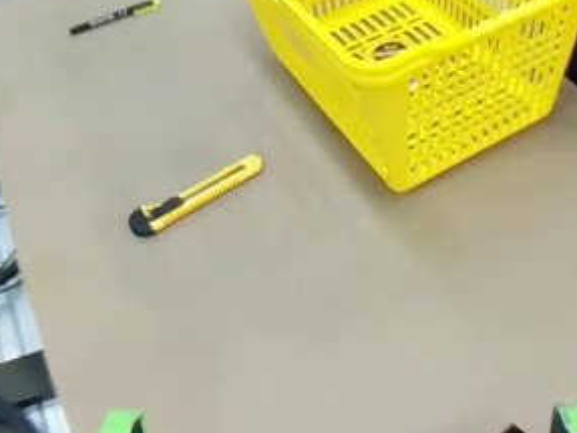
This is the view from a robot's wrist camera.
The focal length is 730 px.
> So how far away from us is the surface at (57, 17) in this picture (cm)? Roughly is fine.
100 centimeters
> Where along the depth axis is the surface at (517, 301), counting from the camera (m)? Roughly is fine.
0.59 meters
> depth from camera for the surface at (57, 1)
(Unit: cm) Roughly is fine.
103 centimeters
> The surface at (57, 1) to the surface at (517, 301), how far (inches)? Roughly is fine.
32 inches
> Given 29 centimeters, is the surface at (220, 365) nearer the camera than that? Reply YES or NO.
NO
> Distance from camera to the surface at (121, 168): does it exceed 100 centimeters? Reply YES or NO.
NO
